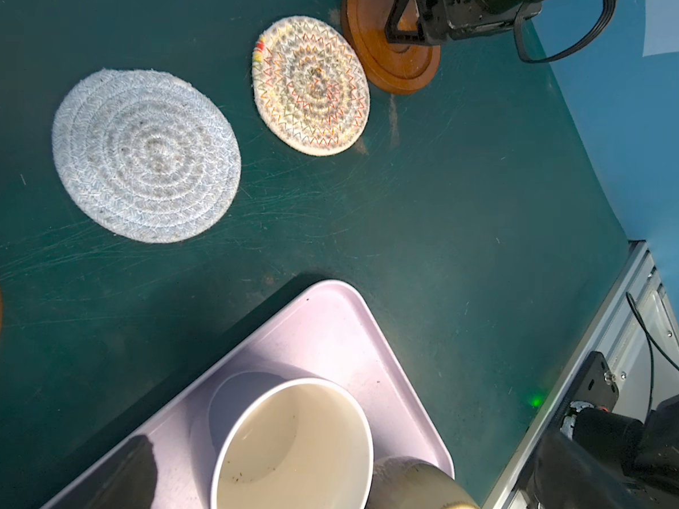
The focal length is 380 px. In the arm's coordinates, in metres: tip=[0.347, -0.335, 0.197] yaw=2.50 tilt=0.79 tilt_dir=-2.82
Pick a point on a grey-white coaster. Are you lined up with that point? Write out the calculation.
Grey-white coaster: at (146, 155)
Where the gripper would land if lowered straight down: (201, 347)
Offset right in the image ≈ -0.041 m
Offset up in the image ≈ 0.113 m
Image right, in the arm's axes = (cos(yaw), sin(yaw)) = (cos(2.50), sin(2.50)) = (-0.801, 0.598)
Image up, in the arm's axes = (-sin(yaw), cos(yaw)) = (-0.598, -0.801)
Move = offset right × image right + offset up × image up = -0.041 × (-0.801, 0.598) + 0.113 × (-0.598, -0.801) = (-0.035, -0.115) m
Target = tip + move = (0.347, -0.335) + (-0.035, -0.115) = (0.312, -0.450) m
Distance to move = √((-0.035)² + (-0.115)²) = 0.120 m
Lined up (within 0.02 m)? 0.120 ≥ 0.02, so no
